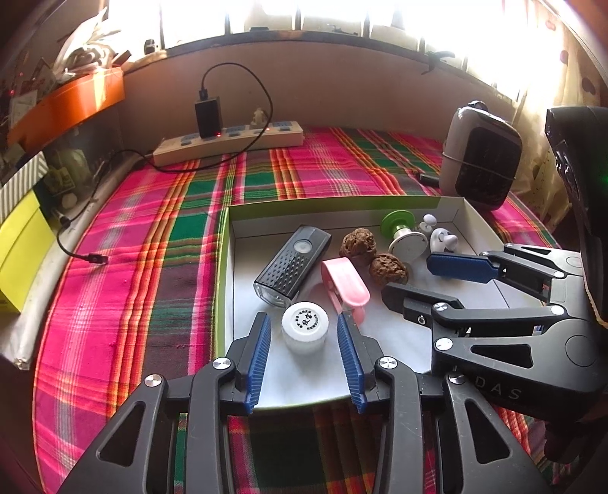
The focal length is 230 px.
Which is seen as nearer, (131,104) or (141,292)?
(141,292)

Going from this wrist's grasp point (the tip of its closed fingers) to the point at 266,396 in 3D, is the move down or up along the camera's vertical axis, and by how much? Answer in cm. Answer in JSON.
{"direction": "down", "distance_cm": 4.3}

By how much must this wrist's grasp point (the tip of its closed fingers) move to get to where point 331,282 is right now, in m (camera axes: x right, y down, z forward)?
(0.019, -0.019, 0.024)

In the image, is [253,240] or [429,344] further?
[253,240]

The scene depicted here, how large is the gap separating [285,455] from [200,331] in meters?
0.095

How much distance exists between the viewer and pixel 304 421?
0.106m

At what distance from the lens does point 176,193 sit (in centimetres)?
25.2

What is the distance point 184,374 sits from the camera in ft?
0.391

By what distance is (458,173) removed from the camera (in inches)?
8.89

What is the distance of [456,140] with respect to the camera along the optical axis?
0.207 meters

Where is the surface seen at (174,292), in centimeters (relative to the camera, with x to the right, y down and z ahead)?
(-9.9, 2.6, 15.9)

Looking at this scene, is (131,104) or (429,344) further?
(131,104)

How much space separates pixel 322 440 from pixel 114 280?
0.682 ft

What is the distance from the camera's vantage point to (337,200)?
0.607ft

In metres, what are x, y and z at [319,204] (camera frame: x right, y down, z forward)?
(0.013, -0.043, 0.185)

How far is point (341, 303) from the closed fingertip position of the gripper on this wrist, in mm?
26

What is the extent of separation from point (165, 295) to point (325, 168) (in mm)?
243

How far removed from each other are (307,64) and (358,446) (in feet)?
1.752

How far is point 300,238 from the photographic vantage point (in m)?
0.166

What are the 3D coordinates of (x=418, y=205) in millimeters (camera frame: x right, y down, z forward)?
(110, -51, 202)

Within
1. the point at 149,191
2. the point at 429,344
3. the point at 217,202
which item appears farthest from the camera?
the point at 149,191

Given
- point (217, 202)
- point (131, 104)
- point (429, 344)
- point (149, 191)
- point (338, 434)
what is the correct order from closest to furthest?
point (338, 434)
point (429, 344)
point (217, 202)
point (149, 191)
point (131, 104)

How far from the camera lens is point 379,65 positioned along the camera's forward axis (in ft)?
1.122

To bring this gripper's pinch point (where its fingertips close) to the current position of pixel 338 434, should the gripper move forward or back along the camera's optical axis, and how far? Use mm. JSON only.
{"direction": "back", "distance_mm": 29}

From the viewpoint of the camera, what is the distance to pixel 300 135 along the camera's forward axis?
1.107 feet

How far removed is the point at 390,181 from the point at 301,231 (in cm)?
17.4

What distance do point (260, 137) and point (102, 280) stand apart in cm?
29.3
